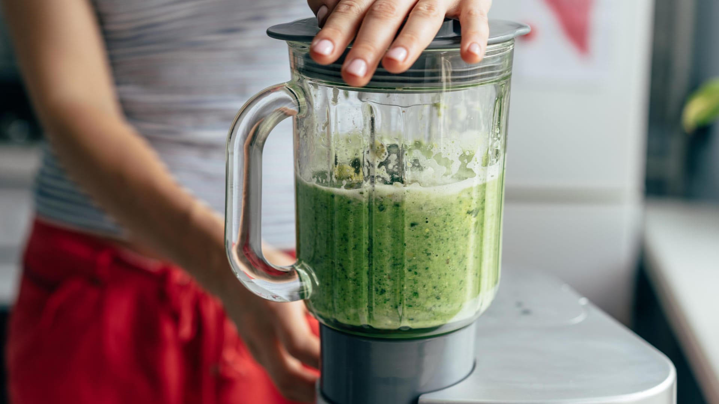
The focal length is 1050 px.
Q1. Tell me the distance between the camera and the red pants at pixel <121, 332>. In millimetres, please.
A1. 1097

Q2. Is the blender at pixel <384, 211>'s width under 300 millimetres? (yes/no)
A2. yes

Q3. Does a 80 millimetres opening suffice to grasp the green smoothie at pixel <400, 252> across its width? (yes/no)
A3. no

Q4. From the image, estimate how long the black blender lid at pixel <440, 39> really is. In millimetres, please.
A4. 167

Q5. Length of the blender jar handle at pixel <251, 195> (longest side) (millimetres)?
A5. 140

